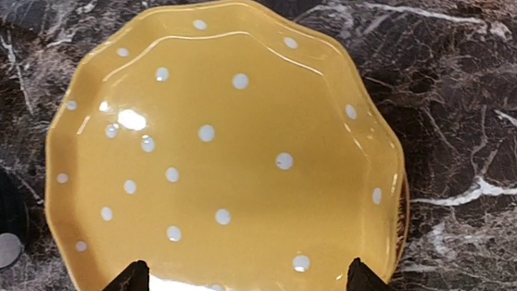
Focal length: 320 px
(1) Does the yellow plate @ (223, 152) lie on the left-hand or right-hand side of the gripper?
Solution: Left
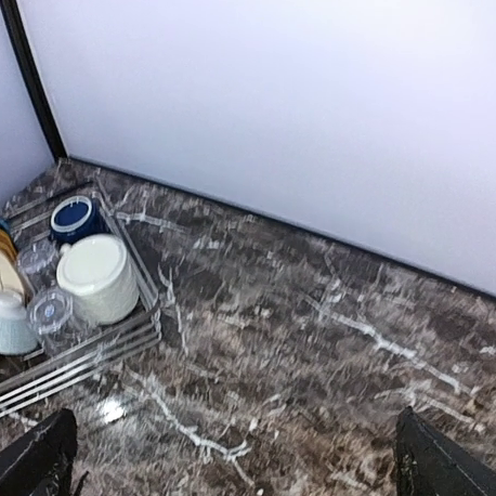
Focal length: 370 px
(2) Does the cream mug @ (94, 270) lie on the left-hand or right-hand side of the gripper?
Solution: Left
